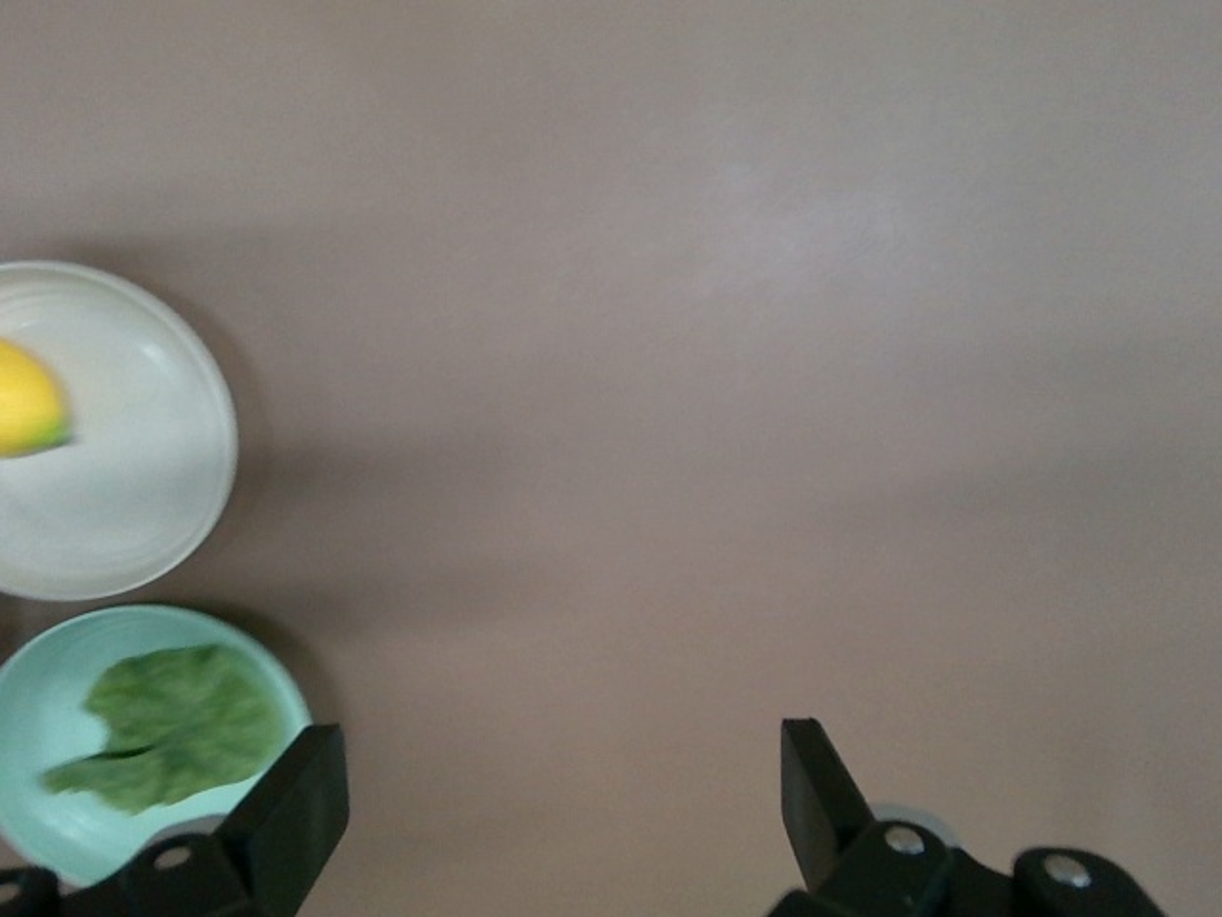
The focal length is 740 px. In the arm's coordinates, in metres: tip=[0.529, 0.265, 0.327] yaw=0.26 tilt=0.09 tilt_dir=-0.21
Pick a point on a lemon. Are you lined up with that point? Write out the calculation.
Lemon: pixel (31, 396)
Spot straight below the gripper: (553, 474)
Error right in the picture ~ -0.302 m
Error up in the picture ~ 0.059 m
Picture right, in the arm's axes = (cos(yaw), sin(yaw)) = (cos(0.26), sin(0.26)) = (0.966, 0.257)
Picture up, in the arm's axes = (-sin(yaw), cos(yaw)) = (-0.257, 0.966)
Move = error right * picture right + error up * picture up = -0.302 * (0.966, 0.257) + 0.059 * (-0.257, 0.966) = (-0.307, -0.021) m
New position = tip + move = (0.529, 0.265) + (-0.307, -0.021) = (0.222, 0.244) m
Distance to move = sqrt((-0.307)**2 + (-0.021)**2) = 0.308 m
Lined up (within 0.02 m)? 0.308 >= 0.02, so no
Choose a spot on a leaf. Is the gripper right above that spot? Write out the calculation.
Leaf: pixel (193, 715)
Spot straight below the gripper: (553, 474)
Error right in the picture ~ -0.236 m
Error up in the picture ~ -0.149 m
Picture right, in the arm's axes = (cos(yaw), sin(yaw)) = (cos(0.26), sin(0.26)) = (0.966, 0.257)
Picture up, in the arm's axes = (-sin(yaw), cos(yaw)) = (-0.257, 0.966)
Move = error right * picture right + error up * picture up = -0.236 * (0.966, 0.257) + (-0.149) * (-0.257, 0.966) = (-0.190, -0.205) m
New position = tip + move = (0.529, 0.265) + (-0.190, -0.205) = (0.339, 0.060) m
Distance to move = sqrt((-0.190)**2 + (-0.205)**2) = 0.280 m
Lined up (within 0.02 m)? 0.280 >= 0.02, so no
